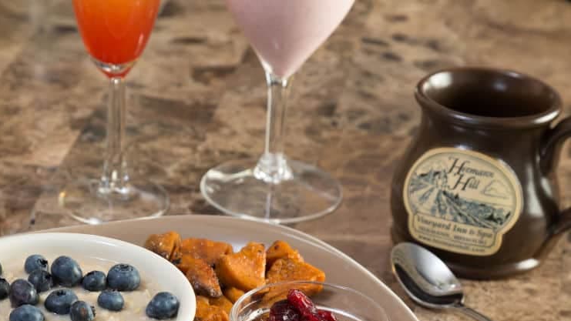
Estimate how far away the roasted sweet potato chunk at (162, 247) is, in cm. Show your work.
Edge pixels: (148, 237), (175, 251)
Actual size ≈ 1.8 cm
Size in the image = √((175 − 148)² + (251 − 237)²) = 30 px
Focal length ≈ 1880 px
Depth = focal length × actual size / size in the image = 1880 × 1.8 / 30 = 112.8 cm
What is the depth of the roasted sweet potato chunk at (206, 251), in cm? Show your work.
Edge pixels: (180, 243), (232, 252)
Actual size ≈ 3.0 cm
Size in the image = √((232 − 180)² + (252 − 243)²) = 53 px
Depth = focal length × actual size / size in the image = 1880 × 3.0 / 53 = 106.4 cm
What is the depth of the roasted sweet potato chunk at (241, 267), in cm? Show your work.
Edge pixels: (216, 267), (266, 267)
Actual size ≈ 2.8 cm
Size in the image = 266 − 216 = 50 px
Depth = focal length × actual size / size in the image = 1880 × 2.8 / 50 = 105.3 cm
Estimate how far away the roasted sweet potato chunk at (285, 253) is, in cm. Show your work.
Edge pixels: (266, 261), (304, 261)
Actual size ≈ 2.2 cm
Size in the image = 304 − 266 = 38 px
Depth = focal length × actual size / size in the image = 1880 × 2.2 / 38 = 108.8 cm
